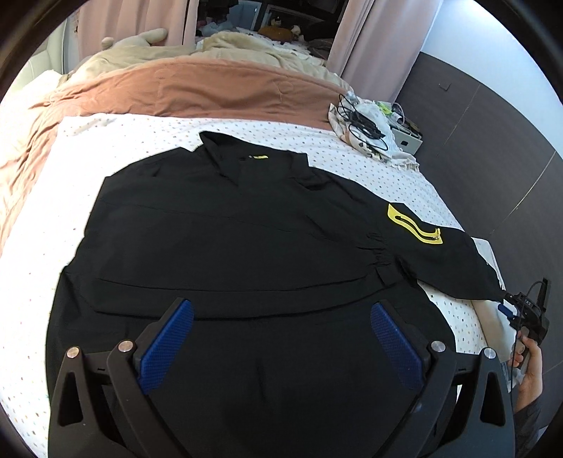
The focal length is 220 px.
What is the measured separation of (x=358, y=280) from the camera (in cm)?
28.1

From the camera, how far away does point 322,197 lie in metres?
0.380

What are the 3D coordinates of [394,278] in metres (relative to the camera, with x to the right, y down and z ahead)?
(0.176, 0.062, 0.293)

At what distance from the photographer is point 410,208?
473mm

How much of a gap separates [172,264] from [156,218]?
8.4 cm

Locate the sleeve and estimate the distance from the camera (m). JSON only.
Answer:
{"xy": [440, 247], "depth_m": 0.365}

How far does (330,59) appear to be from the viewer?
1.002 meters

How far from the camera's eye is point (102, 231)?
9.05 inches

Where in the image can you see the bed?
[46,226]

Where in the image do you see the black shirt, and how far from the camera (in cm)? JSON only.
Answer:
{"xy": [225, 233], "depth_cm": 28.3}

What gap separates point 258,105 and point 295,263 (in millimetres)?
540

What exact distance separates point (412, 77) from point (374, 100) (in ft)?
1.446

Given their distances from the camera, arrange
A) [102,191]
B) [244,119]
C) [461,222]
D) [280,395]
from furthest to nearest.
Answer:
[461,222] > [244,119] > [102,191] > [280,395]

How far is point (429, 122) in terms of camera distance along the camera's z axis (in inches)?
43.47

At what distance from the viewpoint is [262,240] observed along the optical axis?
288 millimetres

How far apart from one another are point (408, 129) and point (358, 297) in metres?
1.412

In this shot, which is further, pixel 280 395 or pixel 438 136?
pixel 438 136

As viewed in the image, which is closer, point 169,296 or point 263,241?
point 169,296

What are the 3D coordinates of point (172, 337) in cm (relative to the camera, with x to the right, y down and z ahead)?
(-4.8, 4.4, 8.0)

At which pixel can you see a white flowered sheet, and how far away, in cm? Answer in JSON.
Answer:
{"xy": [349, 151], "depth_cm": 56.7}

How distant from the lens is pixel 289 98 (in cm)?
60.4
